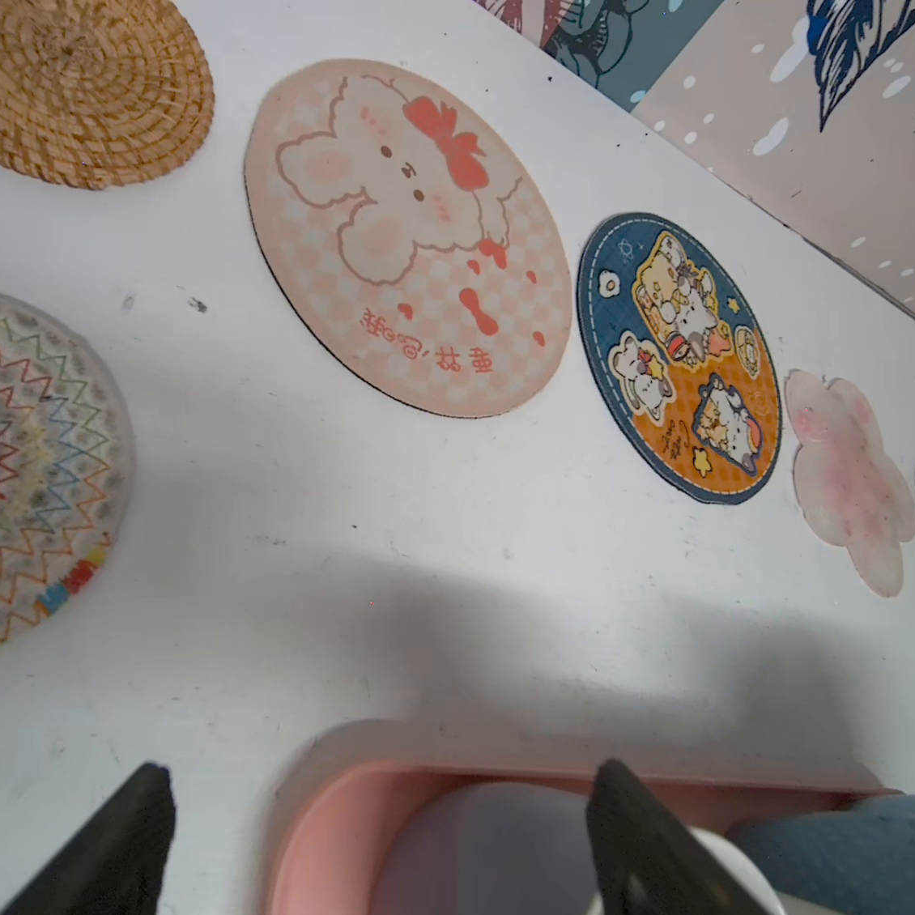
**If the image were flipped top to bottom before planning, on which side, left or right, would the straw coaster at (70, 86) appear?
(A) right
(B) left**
(B)

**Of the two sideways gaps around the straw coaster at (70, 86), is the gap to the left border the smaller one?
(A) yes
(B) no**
(A)

